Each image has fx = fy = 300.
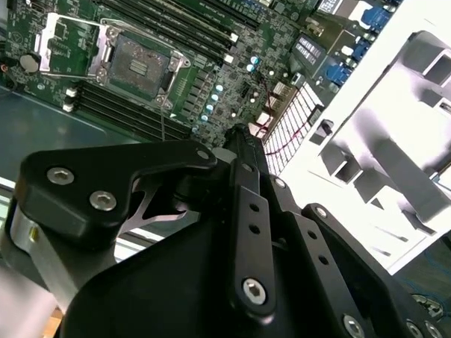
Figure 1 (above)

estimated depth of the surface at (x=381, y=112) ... 36.8 cm
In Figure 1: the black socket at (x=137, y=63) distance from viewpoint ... 32.9 cm
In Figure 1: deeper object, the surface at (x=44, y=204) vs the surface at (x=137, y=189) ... the surface at (x=137, y=189)
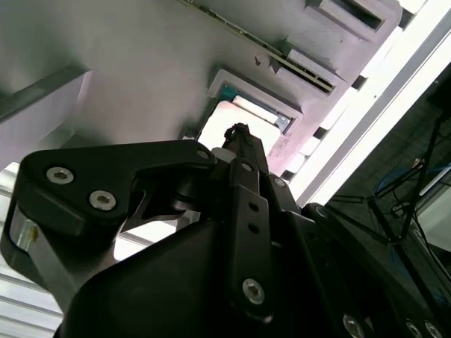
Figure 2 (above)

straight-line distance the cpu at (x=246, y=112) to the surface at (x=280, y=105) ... 2.1 cm
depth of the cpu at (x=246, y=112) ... 17.3 cm
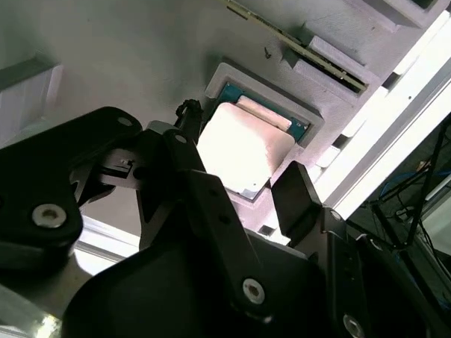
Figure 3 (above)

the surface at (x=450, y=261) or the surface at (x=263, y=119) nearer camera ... the surface at (x=263, y=119)
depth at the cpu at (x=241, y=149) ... 14.8 cm
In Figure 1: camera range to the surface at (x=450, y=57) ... 29.6 cm
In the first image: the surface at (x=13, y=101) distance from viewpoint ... 33.6 cm
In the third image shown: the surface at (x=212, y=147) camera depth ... 14.9 cm
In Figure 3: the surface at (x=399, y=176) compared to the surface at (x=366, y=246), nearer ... the surface at (x=366, y=246)
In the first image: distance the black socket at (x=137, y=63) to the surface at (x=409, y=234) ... 48.6 cm
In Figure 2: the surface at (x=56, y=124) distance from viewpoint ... 16.7 cm
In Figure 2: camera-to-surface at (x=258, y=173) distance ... 12.7 cm
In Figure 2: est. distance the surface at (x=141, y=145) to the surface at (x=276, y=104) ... 9.6 cm
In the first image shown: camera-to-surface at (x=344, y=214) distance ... 46.5 cm
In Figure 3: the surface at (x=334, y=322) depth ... 6.8 cm
